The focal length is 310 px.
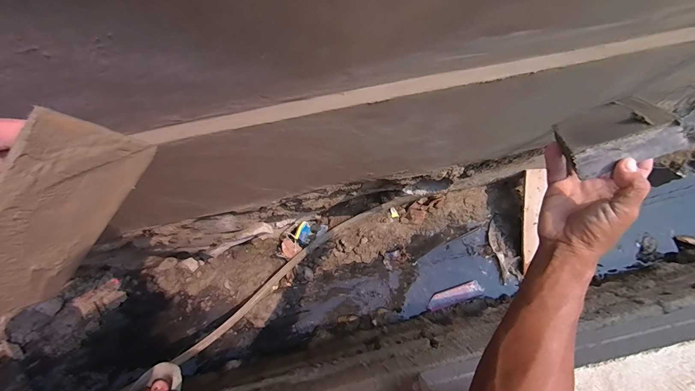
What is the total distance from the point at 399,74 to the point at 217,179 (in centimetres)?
27.8

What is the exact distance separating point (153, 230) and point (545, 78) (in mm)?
610

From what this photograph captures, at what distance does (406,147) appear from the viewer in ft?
1.55

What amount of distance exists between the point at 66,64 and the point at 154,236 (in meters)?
0.38

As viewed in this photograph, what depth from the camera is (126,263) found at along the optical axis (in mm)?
750

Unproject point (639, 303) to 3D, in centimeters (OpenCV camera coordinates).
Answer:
(52.9, 19.6, 56.7)

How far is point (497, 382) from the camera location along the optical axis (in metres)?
0.30

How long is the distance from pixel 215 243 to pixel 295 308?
328 millimetres

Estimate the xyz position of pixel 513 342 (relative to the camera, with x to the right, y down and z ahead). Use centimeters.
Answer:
(16.6, 14.6, 31.2)

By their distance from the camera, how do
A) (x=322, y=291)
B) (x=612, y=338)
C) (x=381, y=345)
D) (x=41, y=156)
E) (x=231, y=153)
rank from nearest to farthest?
(x=41, y=156), (x=231, y=153), (x=612, y=338), (x=381, y=345), (x=322, y=291)

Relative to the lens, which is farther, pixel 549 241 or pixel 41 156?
pixel 549 241

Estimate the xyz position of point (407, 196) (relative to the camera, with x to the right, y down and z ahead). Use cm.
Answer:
(16.7, 0.3, 87.7)

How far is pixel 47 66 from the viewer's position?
23.0 cm

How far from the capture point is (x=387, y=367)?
54.8cm

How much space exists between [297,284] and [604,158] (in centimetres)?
76.1

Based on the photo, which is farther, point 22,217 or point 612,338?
point 612,338

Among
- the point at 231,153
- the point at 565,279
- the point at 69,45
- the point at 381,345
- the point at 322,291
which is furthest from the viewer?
the point at 322,291

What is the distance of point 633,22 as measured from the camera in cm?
32.4

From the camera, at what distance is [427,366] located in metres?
0.52

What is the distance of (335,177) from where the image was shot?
1.730ft

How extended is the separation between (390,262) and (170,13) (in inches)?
31.66

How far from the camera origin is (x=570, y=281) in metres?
0.32
